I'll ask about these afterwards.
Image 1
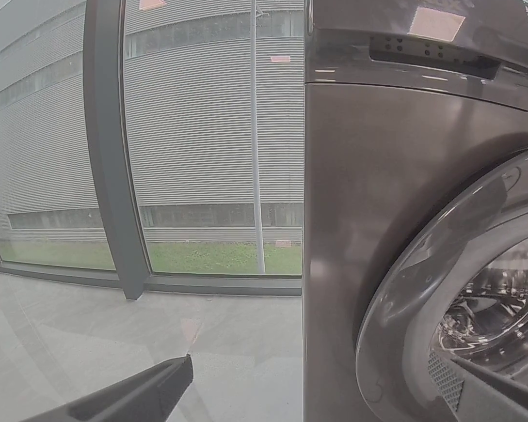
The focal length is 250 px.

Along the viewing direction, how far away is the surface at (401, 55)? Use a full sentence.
By my estimate, the surface at (401, 55) is 16.4 centimetres from the camera.
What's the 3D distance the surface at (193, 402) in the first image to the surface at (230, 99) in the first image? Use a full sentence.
The surface at (230, 99) in the first image lies at a distance from the surface at (193, 402) in the first image of about 99.4 centimetres.
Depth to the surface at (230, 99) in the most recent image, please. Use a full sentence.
The depth at the surface at (230, 99) in the most recent image is 90.9 centimetres.
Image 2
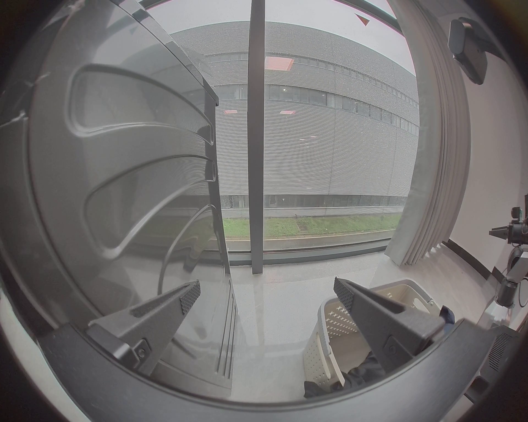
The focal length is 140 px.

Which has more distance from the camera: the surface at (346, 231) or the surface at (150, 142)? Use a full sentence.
Of the surface at (150, 142) and the surface at (346, 231), the one farther from the camera is the surface at (346, 231).
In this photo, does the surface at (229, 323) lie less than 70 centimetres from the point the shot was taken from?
yes
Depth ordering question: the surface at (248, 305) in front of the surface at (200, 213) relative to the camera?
no
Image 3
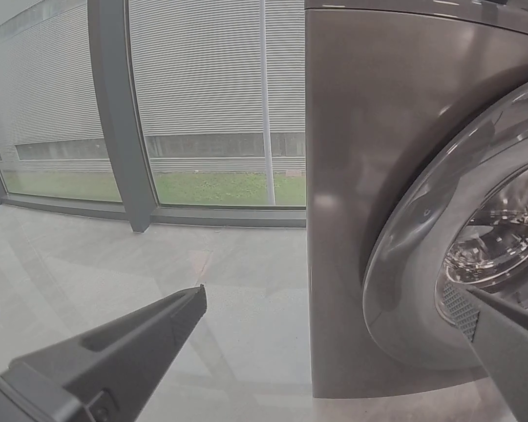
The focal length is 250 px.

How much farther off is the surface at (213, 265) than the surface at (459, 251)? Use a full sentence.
The depth of the surface at (213, 265) minus the depth of the surface at (459, 251) comes out to 61.4 centimetres.
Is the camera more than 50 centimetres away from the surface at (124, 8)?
yes
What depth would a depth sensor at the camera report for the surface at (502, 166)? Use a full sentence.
From where the picture was taken, the surface at (502, 166) is about 15.3 centimetres away.
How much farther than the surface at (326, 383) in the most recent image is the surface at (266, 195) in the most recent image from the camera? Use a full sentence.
Relative to the surface at (326, 383) in the most recent image, the surface at (266, 195) in the most recent image is further back by 65.7 centimetres.
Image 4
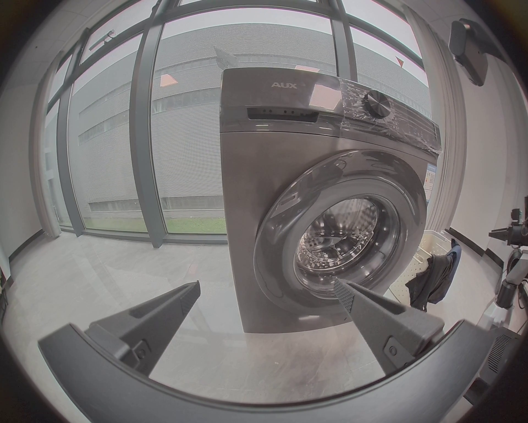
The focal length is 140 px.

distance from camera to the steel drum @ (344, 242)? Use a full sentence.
The camera sees the steel drum @ (344, 242) at a depth of 42.8 centimetres.
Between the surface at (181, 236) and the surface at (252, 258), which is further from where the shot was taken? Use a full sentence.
From the camera's viewpoint, the farther of the surface at (252, 258) and the surface at (181, 236) is the surface at (181, 236).
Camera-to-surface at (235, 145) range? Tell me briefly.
The surface at (235, 145) is at a depth of 22.8 centimetres.
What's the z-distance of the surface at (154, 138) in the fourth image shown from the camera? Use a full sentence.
The surface at (154, 138) in the fourth image shown is at a depth of 83.2 centimetres.
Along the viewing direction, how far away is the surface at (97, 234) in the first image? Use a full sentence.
The photo places the surface at (97, 234) in the first image at a depth of 117.3 centimetres.
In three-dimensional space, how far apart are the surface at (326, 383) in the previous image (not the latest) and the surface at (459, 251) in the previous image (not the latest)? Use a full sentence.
From the surface at (326, 383) in the previous image (not the latest) to the surface at (459, 251) in the previous image (not the latest) it is 35.2 centimetres.
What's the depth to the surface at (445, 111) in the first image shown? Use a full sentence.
The range from the camera to the surface at (445, 111) in the first image shown is 16.9 centimetres.
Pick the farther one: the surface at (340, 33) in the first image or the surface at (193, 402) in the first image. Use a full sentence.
For the surface at (340, 33) in the first image versus the surface at (193, 402) in the first image, the deeper object is the surface at (193, 402) in the first image.
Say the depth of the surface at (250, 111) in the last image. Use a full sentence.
Measured from the camera, the surface at (250, 111) in the last image is 20.4 centimetres away.
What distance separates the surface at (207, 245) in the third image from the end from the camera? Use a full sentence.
The depth at the surface at (207, 245) in the third image from the end is 26.4 centimetres.
